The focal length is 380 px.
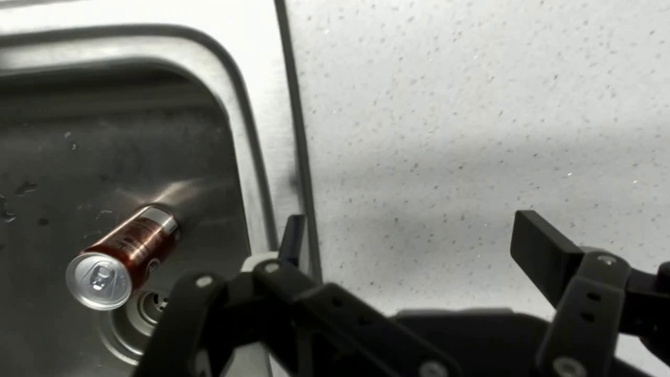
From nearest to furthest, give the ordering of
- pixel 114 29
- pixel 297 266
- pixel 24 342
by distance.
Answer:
pixel 297 266 < pixel 114 29 < pixel 24 342

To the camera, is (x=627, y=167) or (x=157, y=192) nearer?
(x=627, y=167)

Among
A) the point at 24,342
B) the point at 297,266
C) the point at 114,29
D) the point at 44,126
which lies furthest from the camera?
the point at 24,342

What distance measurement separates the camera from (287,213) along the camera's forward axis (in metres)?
0.260

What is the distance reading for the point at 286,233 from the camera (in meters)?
0.139

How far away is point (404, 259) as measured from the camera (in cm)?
28.6

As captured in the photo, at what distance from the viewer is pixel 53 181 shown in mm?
388

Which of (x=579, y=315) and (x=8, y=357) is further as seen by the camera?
(x=8, y=357)

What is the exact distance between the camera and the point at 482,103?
259 millimetres

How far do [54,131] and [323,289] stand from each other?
0.395 m

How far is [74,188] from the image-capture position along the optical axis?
1.282 ft

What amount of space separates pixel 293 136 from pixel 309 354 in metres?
0.167

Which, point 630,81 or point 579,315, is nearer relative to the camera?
point 579,315

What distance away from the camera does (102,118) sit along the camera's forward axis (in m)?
0.369

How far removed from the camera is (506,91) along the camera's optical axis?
257 millimetres

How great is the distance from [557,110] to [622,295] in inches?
7.84

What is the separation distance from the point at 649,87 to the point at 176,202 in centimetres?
40.7

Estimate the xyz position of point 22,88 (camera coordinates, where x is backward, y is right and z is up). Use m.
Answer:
(-0.316, -0.260, 0.083)

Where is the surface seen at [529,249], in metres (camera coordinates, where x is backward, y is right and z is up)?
(-0.147, 0.073, -0.023)

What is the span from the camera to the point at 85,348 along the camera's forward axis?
44.9 centimetres

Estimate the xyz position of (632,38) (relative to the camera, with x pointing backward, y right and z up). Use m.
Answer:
(-0.249, 0.190, 0.098)

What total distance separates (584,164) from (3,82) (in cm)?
41.6

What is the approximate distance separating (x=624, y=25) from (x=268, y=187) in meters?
0.251
